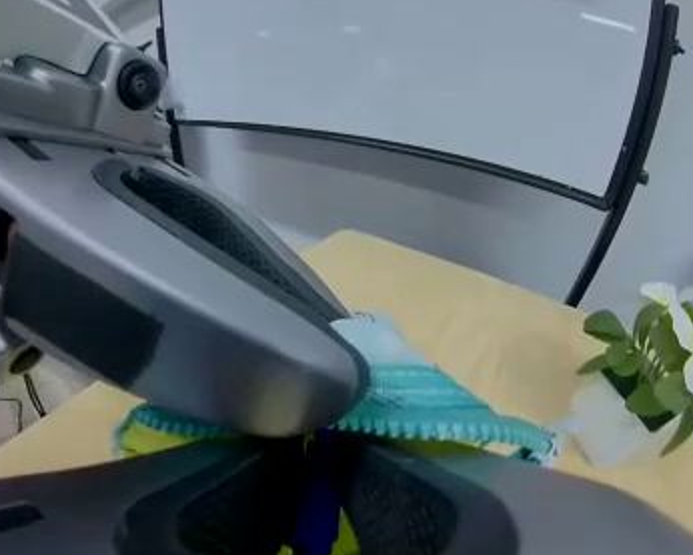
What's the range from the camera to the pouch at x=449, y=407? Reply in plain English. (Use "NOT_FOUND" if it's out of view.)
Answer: The pouch at x=449, y=407 sits about 0.074 metres away.
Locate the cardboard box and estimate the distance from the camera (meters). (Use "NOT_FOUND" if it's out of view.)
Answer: NOT_FOUND
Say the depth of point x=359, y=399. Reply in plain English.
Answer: Roughly 0.076 metres from the viewpoint.
